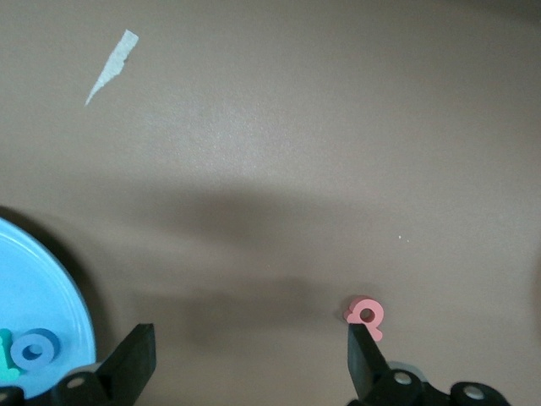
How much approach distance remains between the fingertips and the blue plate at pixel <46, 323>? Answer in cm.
4.9 centimetres
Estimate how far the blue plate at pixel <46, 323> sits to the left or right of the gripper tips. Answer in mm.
left: 140 millimetres
